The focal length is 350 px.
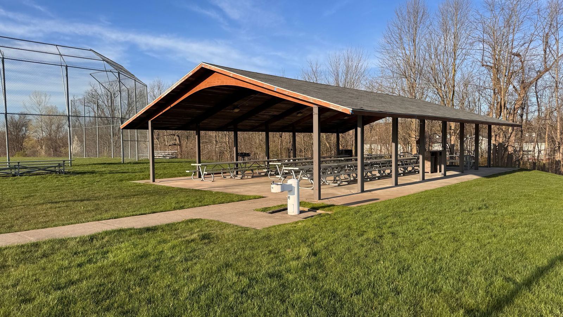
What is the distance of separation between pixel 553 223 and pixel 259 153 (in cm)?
2436

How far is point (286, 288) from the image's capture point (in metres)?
3.28

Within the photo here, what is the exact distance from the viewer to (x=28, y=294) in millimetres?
3168

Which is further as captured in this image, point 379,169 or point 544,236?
point 379,169

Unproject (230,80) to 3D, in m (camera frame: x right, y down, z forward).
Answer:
(-1.45, -2.22, 9.85)

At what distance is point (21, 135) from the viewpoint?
755 inches

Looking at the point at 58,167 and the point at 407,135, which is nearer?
the point at 58,167

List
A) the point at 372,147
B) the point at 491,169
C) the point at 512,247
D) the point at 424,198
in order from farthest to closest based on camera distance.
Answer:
1. the point at 372,147
2. the point at 491,169
3. the point at 424,198
4. the point at 512,247

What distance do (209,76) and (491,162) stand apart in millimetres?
19730

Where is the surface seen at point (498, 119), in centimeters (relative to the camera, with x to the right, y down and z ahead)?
(1106, -196, 1772)

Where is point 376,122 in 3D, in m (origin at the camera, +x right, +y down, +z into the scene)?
(7.61, -2.92, 27.92)

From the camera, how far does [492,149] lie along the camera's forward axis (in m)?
23.2

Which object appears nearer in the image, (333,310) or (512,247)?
(333,310)

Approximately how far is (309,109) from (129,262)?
38.8 feet

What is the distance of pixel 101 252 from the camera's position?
4410 millimetres

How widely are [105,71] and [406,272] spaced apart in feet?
76.5

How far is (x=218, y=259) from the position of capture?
4.12 m

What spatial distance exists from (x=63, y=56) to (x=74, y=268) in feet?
64.4

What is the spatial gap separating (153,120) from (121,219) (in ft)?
25.7

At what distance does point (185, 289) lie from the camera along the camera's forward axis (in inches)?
128

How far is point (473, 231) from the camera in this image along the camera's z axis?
17.3 ft

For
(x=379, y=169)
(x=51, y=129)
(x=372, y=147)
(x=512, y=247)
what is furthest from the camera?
(x=372, y=147)

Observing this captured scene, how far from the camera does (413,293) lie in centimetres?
316
